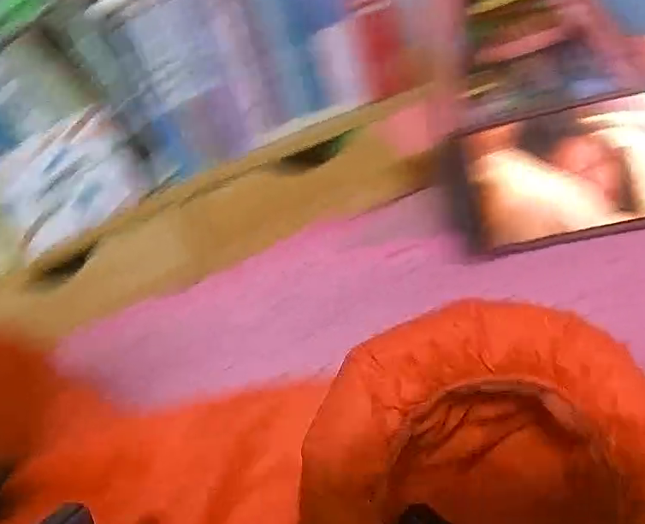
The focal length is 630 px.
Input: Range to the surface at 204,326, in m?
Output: 0.47
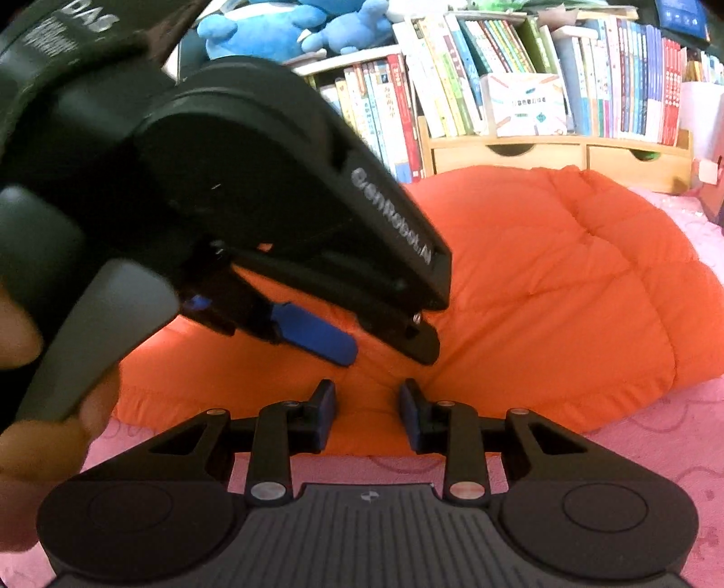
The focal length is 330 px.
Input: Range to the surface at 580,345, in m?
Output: 0.13
